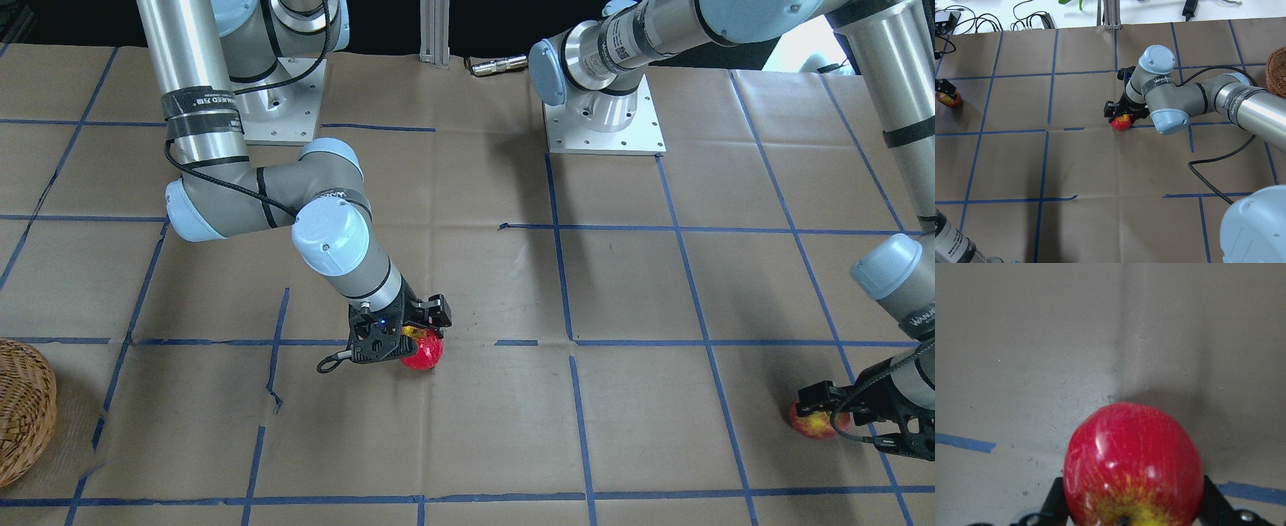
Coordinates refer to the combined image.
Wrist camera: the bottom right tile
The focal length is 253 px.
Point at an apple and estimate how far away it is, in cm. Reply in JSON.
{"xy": [1132, 474], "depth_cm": 11.1}
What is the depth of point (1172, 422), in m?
0.136
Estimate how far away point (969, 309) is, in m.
0.206
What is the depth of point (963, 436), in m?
0.225
